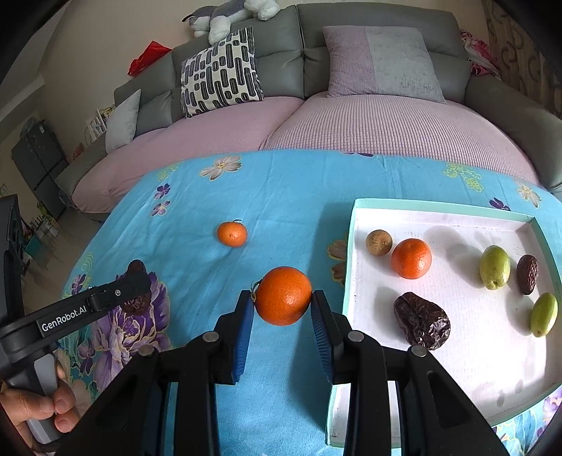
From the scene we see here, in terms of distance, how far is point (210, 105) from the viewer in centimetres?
71.9

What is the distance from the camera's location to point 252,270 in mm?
229

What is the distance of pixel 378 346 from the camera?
6.9cm

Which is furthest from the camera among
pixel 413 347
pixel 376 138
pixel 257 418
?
pixel 376 138

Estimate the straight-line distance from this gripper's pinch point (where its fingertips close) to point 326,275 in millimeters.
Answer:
87

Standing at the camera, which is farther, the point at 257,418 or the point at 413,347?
the point at 257,418

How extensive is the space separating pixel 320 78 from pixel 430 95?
0.447 metres

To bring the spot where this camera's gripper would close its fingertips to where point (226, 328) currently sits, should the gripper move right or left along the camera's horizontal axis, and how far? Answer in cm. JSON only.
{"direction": "left", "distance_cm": 2.4}

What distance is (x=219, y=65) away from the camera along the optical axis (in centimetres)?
62.9

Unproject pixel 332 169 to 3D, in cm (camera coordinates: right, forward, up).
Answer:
(7.9, 30.6, 10.9)

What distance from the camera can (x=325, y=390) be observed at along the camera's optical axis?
0.446 feet

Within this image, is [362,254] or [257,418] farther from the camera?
[362,254]

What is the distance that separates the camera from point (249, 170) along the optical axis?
0.352 meters

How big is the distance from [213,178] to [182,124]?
61.5 centimetres

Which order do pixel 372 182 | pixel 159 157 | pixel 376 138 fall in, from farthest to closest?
pixel 159 157 → pixel 376 138 → pixel 372 182

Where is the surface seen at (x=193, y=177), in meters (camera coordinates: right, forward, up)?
(-0.169, 0.384, 0.125)

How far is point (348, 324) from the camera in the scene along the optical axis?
8.7 centimetres

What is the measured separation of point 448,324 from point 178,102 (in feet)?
4.506

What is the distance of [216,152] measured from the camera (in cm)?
48.9

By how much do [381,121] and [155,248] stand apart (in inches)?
19.95

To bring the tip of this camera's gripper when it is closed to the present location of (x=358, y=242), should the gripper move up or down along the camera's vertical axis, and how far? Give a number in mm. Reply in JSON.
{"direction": "up", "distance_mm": 36}

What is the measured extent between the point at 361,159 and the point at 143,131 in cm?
136.4

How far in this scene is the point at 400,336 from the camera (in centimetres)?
14.6

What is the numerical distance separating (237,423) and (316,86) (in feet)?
3.302

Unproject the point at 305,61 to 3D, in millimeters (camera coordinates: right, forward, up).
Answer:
(111, 680, 772)

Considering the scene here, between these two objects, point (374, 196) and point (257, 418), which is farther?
point (374, 196)

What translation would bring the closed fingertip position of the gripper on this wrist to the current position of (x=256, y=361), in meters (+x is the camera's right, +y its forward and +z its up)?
(-0.021, 0.034, -0.067)
